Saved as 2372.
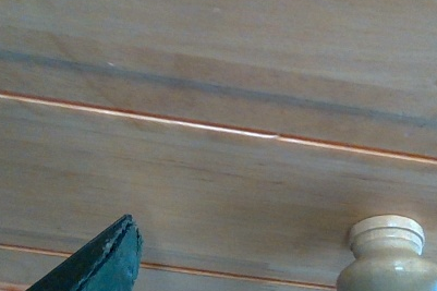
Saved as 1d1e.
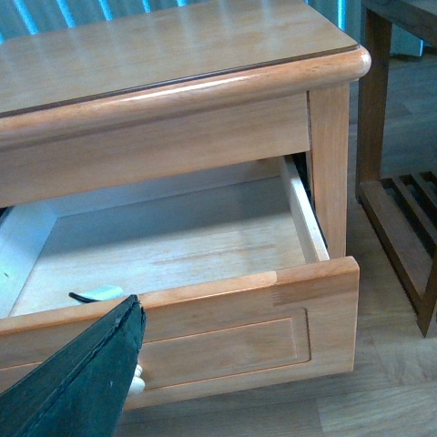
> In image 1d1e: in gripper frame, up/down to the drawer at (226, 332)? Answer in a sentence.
To line the gripper up with the drawer at (226, 332) in its own frame, it must move 14.9 centimetres down.
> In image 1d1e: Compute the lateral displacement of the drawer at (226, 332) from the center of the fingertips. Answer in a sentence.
Taken left-right from the claw, the drawer at (226, 332) is located 2.9 centimetres left.
